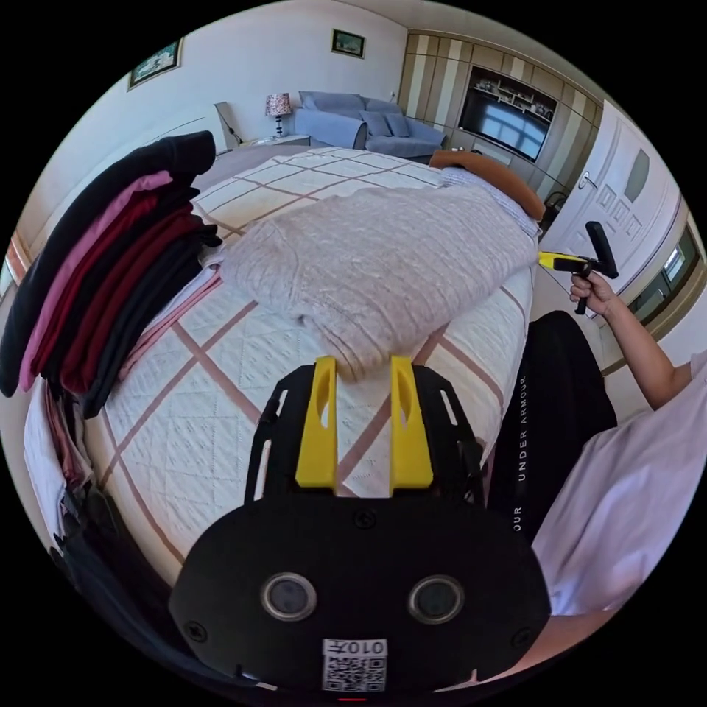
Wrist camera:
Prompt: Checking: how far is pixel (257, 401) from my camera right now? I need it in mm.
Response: 179

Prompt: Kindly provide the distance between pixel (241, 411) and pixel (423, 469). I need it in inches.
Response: 6.8

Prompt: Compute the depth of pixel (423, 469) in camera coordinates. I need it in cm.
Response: 6.4

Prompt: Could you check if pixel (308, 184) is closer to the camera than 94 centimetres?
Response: yes

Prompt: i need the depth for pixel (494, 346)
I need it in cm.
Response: 23.6

